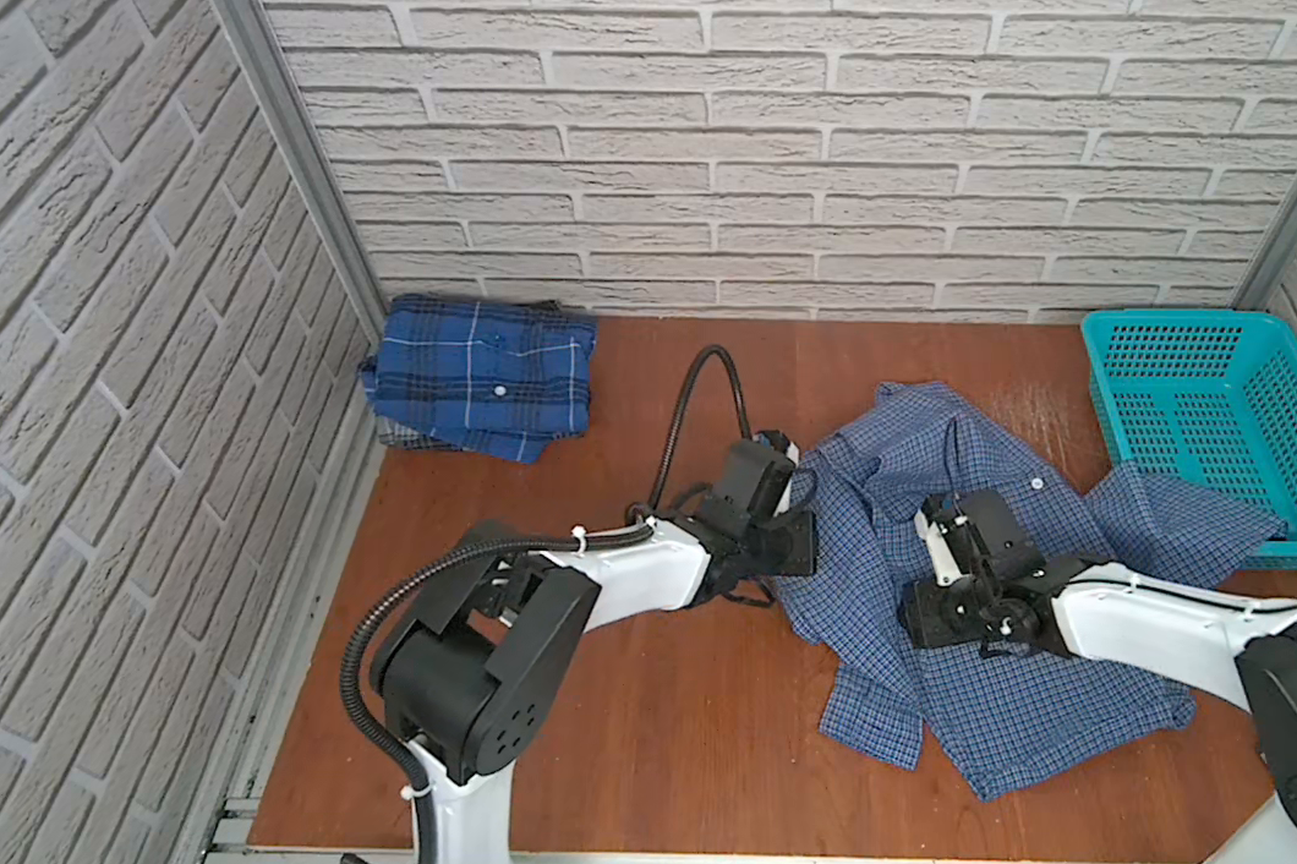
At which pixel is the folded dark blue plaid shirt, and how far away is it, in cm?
(436, 372), 105.3 cm
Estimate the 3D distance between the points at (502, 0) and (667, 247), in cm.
35.6
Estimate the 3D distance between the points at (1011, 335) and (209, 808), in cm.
109.3
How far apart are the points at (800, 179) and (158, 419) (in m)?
0.730
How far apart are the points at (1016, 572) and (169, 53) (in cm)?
89.1
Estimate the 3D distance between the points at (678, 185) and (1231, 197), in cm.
70.4
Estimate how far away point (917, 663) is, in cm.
92.3
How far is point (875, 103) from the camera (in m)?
1.024
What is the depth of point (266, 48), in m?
0.938
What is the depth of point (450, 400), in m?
1.039
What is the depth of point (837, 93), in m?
1.016
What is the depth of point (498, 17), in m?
0.938
